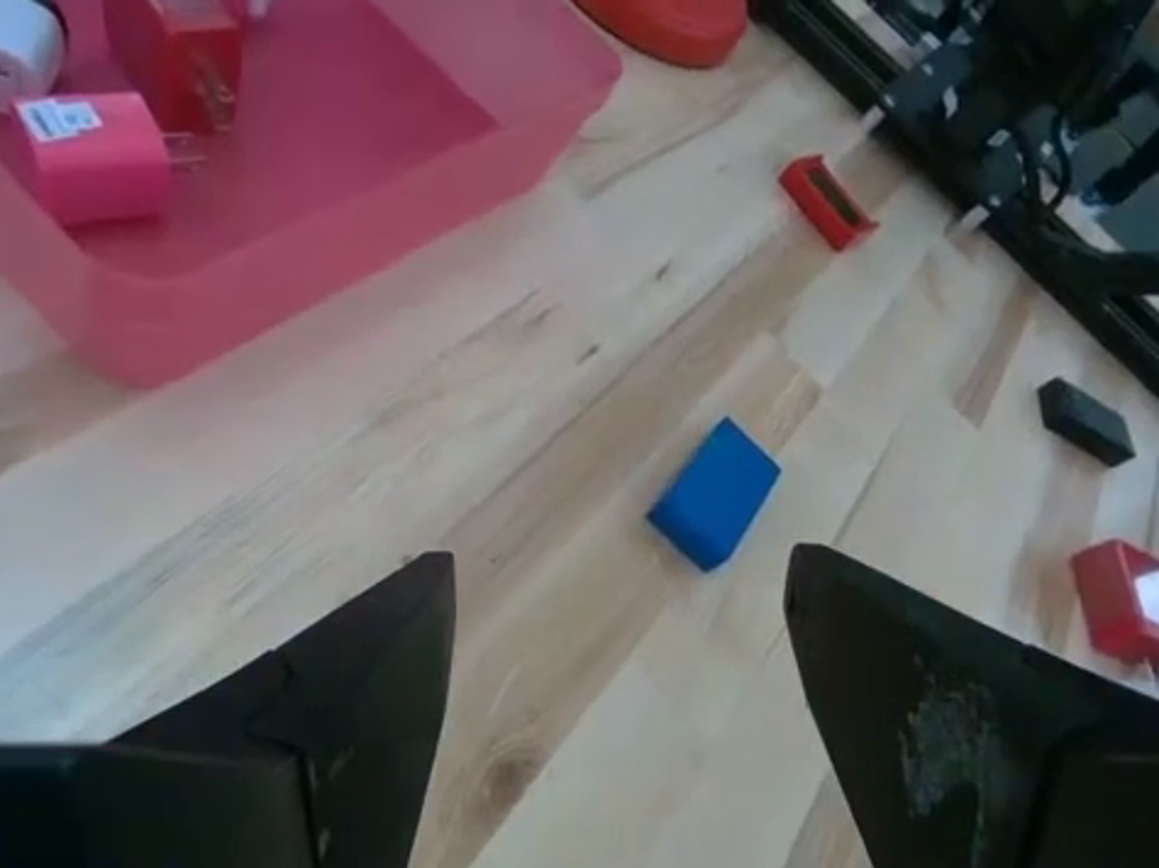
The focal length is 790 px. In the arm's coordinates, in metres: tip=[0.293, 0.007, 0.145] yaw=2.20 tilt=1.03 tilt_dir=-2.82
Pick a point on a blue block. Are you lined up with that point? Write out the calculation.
Blue block: at (703, 513)
Spot straight below the gripper: (348, 797)
Error right in the picture ≈ 0.120 m
Error up in the picture ≈ 0.114 m
Picture right, in the arm's axes = (cos(yaw), sin(yaw)) = (cos(2.20), sin(2.20)) = (-0.589, 0.808)
Picture up, in the arm's axes = (-sin(yaw), cos(yaw)) = (-0.808, -0.589)
Move = error right · picture right + error up · picture up = 0.120 · (-0.589, 0.808) + 0.114 · (-0.808, -0.589) = (-0.163, 0.030) m
Target = tip + move = (0.293, 0.007) + (-0.163, 0.030) = (0.130, 0.037) m
Distance to move = √((-0.163)² + 0.030²) = 0.166 m
Lined up (within 0.02 m)? 0.166 ≥ 0.02, so no
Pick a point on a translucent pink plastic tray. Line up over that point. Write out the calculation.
Translucent pink plastic tray: at (416, 98)
Spot straight below the gripper: (348, 797)
Error right in the picture ≈ -0.021 m, after correcting for the viewing angle (in raw pixels, the point is right of the landing spot)
Error up in the picture ≈ 0.317 m
Picture right, in the arm's axes = (cos(yaw), sin(yaw)) = (cos(2.20), sin(2.20)) = (-0.589, 0.808)
Picture up, in the arm's axes = (-sin(yaw), cos(yaw)) = (-0.808, -0.589)
Move = error right · picture right + error up · picture up = -0.021 · (-0.589, 0.808) + 0.317 · (-0.808, -0.589) = (-0.244, -0.204) m
Target = tip + move = (0.293, 0.007) + (-0.244, -0.204) = (0.049, -0.197) m
Distance to move = √((-0.244)² + (-0.204)²) = 0.318 m
Lined up to begin with (within 0.02 m)? 0.318 ≥ 0.02, so no
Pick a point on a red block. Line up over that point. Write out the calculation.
Red block: at (1135, 618)
Spot straight below the gripper: (348, 797)
Error right in the picture ≈ 0.383 m
Error up in the picture ≈ 0.113 m
Picture right, in the arm's axes = (cos(yaw), sin(yaw)) = (cos(2.20), sin(2.20)) = (-0.589, 0.808)
Picture up, in the arm's axes = (-sin(yaw), cos(yaw)) = (-0.808, -0.589)
Move = error right · picture right + error up · picture up = 0.383 · (-0.589, 0.808) + 0.113 · (-0.808, -0.589) = (-0.317, 0.243) m
Target = tip + move = (0.293, 0.007) + (-0.317, 0.243) = (-0.024, 0.250) m
Distance to move = √((-0.317)² + 0.243²) = 0.399 m
Lined up to begin with (within 0.02 m)? 0.399 ≥ 0.02, so no
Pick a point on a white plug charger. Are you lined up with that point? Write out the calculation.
White plug charger: at (3, 40)
Spot straight below the gripper: (348, 797)
Error right in the picture ≈ -0.159 m
Error up in the picture ≈ 0.213 m
Picture right, in the arm's axes = (cos(yaw), sin(yaw)) = (cos(2.20), sin(2.20)) = (-0.589, 0.808)
Picture up, in the arm's axes = (-sin(yaw), cos(yaw)) = (-0.808, -0.589)
Move = error right · picture right + error up · picture up = -0.159 · (-0.589, 0.808) + 0.213 · (-0.808, -0.589) = (-0.078, -0.254) m
Target = tip + move = (0.293, 0.007) + (-0.078, -0.254) = (0.215, -0.247) m
Distance to move = √((-0.078)² + (-0.254)²) = 0.266 m
Lined up (within 0.02 m)? 0.266 ≥ 0.02, so no
